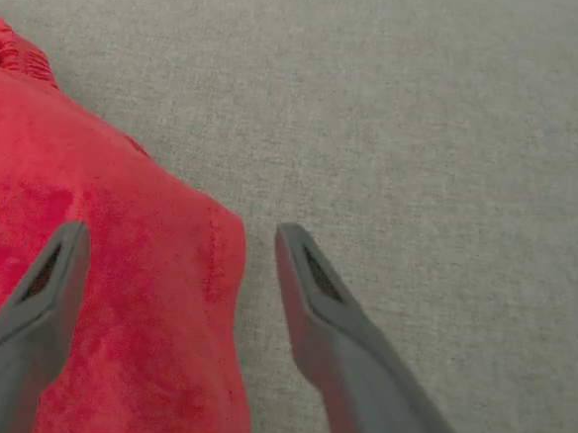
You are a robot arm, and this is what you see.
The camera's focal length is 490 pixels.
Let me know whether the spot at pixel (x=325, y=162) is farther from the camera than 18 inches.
No
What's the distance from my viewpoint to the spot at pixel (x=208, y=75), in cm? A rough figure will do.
24 centimetres
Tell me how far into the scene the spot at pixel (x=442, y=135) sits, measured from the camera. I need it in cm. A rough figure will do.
24 centimetres
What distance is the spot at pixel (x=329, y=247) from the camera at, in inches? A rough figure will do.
8 inches
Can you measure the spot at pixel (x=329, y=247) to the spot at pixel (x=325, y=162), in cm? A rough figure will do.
4 centimetres
